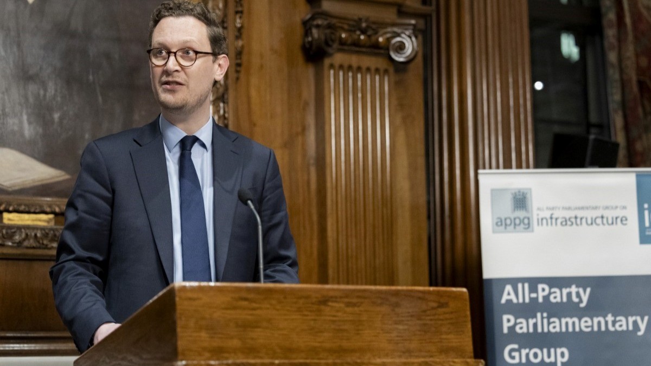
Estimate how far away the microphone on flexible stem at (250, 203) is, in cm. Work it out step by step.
Opposite edges: (241, 189), (263, 282)
Real size: about 22.3 cm
Size in pixels = sqrt((263 - 241)^2 + (282 - 189)^2) = 96 px
Focal length: about 850 px
Distance = focal length * real size / size in pixels = 850 * 22.3 / 96 = 197.4 cm
